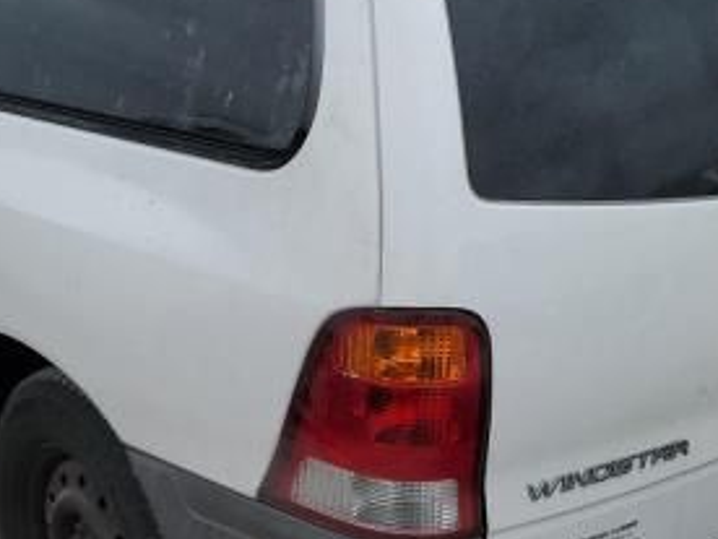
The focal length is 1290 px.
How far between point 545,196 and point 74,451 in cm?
101

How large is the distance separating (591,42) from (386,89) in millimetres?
319

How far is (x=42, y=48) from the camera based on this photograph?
225 centimetres

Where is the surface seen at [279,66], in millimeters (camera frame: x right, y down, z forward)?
(-112, -286, 1815)

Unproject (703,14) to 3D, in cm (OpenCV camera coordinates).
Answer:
(50, -37, 193)

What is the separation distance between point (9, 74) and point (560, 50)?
1.07m

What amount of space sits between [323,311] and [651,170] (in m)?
0.50

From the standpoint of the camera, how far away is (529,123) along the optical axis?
5.68 ft

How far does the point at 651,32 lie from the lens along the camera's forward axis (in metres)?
1.87

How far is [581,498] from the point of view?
1.81m

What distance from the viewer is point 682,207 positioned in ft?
5.98

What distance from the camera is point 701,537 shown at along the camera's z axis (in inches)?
77.8

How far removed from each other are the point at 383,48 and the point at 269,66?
212mm

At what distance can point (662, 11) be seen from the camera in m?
1.89

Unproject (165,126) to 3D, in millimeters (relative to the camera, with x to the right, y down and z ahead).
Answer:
(-301, -222, 1983)

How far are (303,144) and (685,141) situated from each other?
54cm

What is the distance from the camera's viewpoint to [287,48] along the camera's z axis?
181 cm

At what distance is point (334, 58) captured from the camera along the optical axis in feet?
5.68
